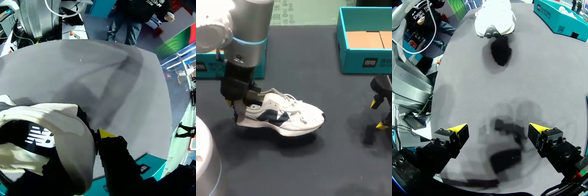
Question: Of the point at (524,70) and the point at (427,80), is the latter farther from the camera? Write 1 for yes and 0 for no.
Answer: 1

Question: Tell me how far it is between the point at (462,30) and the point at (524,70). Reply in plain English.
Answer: Straight-line distance, the point at (462,30) to the point at (524,70): 48.1 cm.

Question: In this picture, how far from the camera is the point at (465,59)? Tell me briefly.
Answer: The camera depth at the point at (465,59) is 32.8 cm.

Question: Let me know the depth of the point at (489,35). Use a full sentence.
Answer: In camera coordinates, the point at (489,35) has a depth of 13.9 cm.

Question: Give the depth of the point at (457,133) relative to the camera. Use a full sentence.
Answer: Along the camera's viewing axis, the point at (457,133) is 8.6 cm out.

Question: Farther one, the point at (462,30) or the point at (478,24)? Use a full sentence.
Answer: Of the point at (462,30) and the point at (478,24), the more remote from the camera is the point at (462,30).

